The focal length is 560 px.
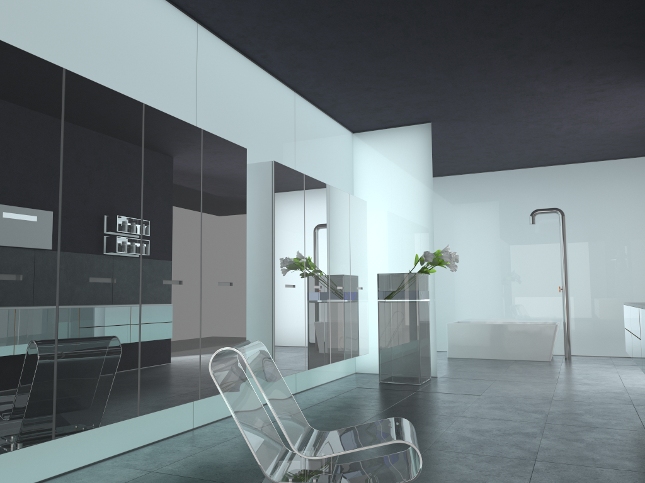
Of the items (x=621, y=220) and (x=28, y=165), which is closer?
(x=28, y=165)

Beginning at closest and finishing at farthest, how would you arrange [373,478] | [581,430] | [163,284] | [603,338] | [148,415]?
[373,478], [163,284], [148,415], [581,430], [603,338]

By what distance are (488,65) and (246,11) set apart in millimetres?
2860

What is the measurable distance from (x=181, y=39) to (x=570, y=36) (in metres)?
3.85

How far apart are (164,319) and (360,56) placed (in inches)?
144

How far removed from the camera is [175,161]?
169 inches

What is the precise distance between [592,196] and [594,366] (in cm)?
349

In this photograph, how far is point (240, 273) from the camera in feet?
16.6

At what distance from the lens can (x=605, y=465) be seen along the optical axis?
3842mm

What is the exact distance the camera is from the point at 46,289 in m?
3.22

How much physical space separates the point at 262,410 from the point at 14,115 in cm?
240

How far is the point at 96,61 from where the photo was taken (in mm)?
4138

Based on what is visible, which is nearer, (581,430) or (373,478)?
(373,478)

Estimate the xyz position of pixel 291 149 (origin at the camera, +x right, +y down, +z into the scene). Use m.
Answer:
(-0.38, -1.30, 6.96)

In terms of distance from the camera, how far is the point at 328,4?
5004 mm

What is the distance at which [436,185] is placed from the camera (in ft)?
39.9

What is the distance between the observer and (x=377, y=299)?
771 centimetres

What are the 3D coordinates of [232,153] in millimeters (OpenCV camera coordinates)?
(-812, -899, 5020)

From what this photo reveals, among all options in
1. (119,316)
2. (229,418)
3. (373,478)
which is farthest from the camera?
(229,418)

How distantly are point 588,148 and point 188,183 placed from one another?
8157mm

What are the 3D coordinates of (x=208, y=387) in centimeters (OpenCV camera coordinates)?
(-93, 109, 457)

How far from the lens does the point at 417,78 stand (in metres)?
6.71

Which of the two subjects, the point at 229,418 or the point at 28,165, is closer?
the point at 28,165
